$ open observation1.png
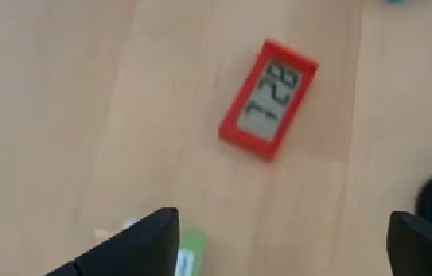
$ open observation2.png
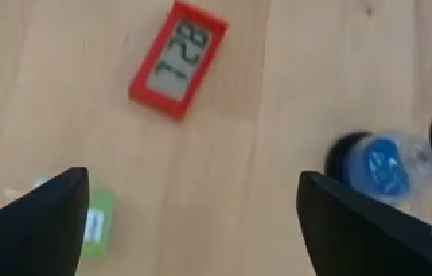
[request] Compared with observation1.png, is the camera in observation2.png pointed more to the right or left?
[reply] right
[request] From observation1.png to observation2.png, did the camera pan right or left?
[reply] right
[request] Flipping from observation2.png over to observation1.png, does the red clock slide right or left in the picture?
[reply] right
